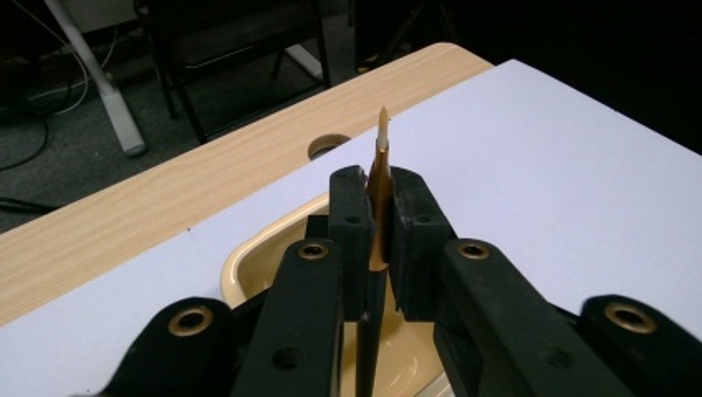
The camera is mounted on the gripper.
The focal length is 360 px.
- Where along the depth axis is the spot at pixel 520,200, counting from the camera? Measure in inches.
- 11.3 inches
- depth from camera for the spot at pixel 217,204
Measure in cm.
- 30.7 centimeters
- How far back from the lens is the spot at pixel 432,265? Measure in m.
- 0.082 meters
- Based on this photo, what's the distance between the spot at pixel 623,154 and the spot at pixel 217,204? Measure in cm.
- 36.1 centimeters
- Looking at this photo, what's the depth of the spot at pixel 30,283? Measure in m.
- 0.262 meters
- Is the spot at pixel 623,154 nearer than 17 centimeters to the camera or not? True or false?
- false
